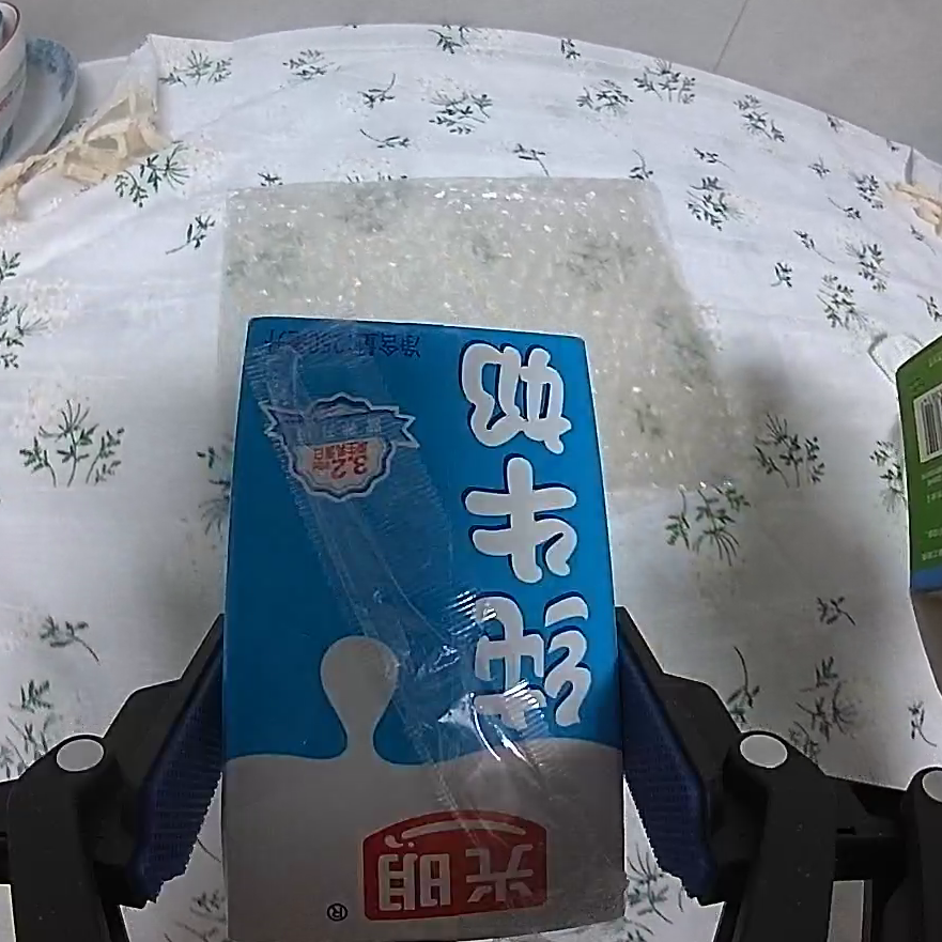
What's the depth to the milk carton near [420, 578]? 0.103 m
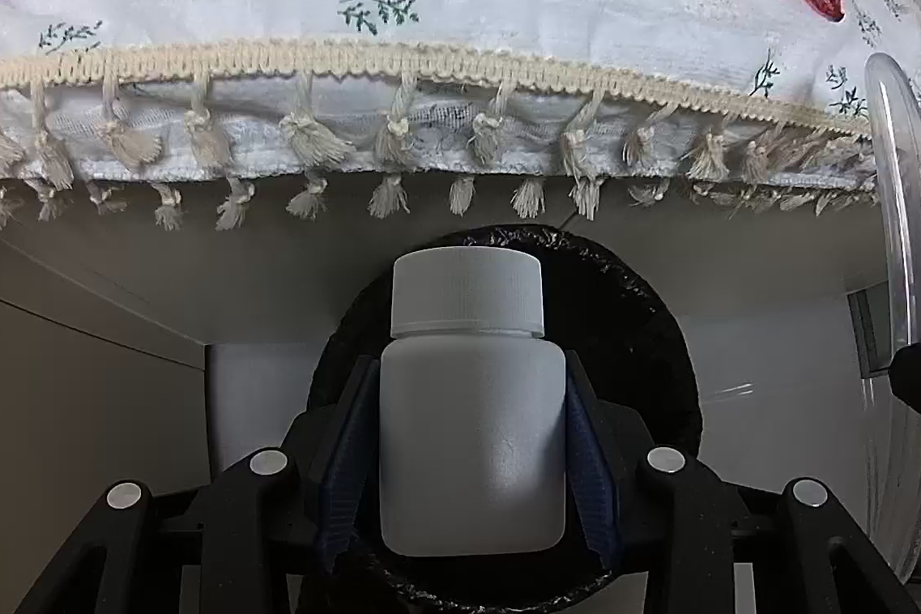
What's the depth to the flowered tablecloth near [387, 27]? 0.131 m
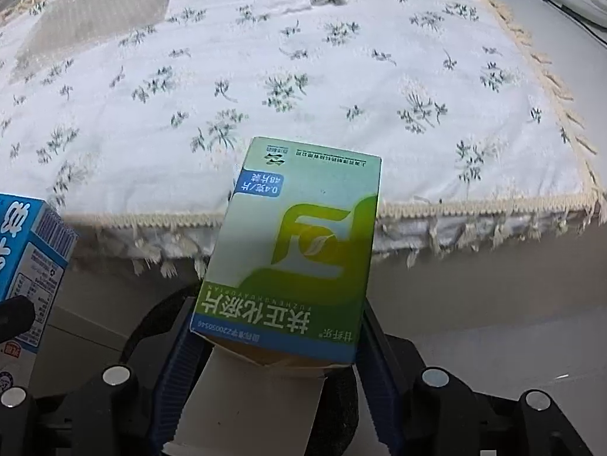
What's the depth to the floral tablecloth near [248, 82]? 0.289 m
